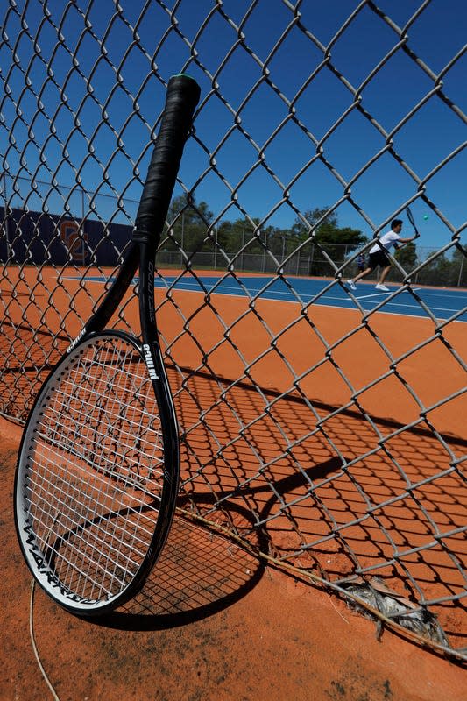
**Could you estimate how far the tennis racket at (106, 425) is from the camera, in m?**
0.596 m

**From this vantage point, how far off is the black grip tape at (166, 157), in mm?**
529 mm

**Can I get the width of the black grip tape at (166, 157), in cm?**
3.1 cm

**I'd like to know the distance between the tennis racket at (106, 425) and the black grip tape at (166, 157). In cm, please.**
33.1 cm

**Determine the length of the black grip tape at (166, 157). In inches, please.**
7.6 in

